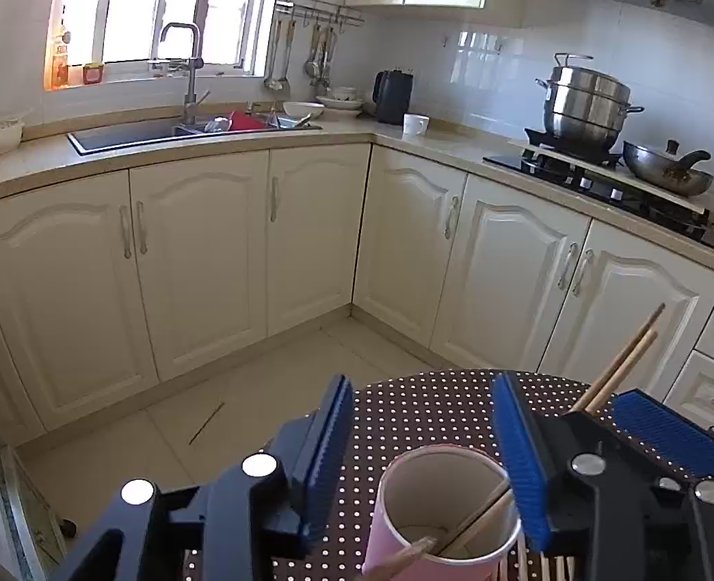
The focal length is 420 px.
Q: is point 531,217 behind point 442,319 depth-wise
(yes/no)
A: No.
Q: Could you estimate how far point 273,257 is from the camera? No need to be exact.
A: 1341 mm.
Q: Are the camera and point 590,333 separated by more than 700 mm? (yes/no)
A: Yes.
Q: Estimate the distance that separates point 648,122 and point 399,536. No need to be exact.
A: 1615 mm.
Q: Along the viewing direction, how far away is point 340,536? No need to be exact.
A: 284 mm.
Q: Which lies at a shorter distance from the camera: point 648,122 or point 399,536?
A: Point 399,536.
